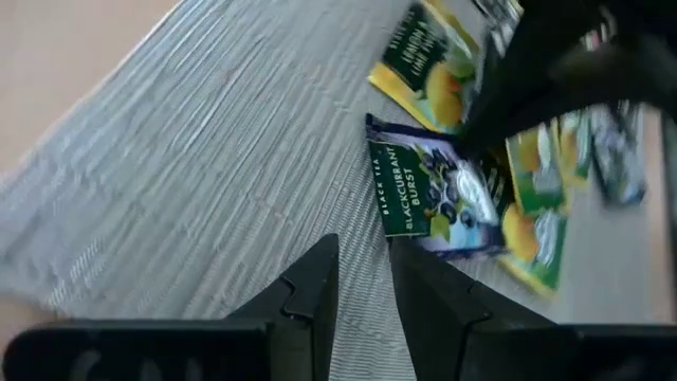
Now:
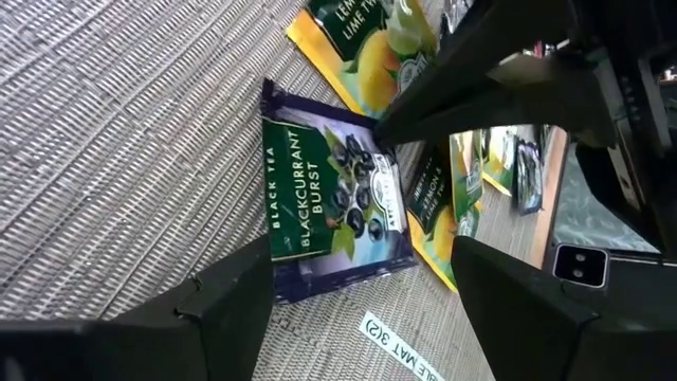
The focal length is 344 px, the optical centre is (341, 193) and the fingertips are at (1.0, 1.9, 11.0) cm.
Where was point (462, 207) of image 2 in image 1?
[532, 203]
